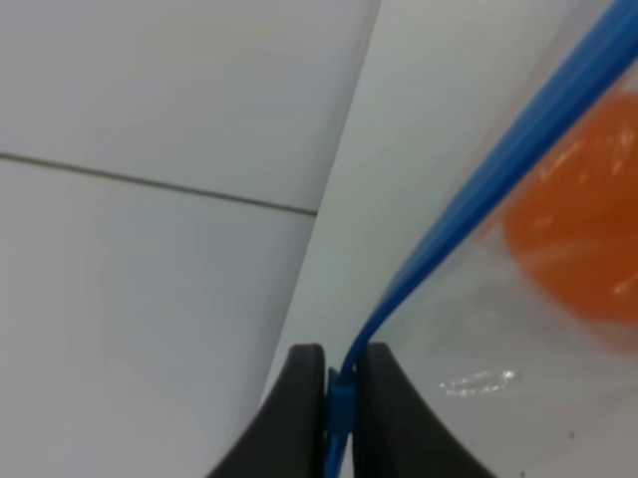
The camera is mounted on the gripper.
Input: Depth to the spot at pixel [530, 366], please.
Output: 25.4 cm
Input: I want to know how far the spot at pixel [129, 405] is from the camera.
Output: 36.2 cm
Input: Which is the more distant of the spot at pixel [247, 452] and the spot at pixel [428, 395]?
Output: the spot at pixel [428, 395]
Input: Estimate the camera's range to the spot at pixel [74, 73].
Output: 34.5 cm
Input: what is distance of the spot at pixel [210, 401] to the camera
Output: 35.9 cm
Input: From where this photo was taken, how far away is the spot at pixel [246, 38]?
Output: 33.7 cm
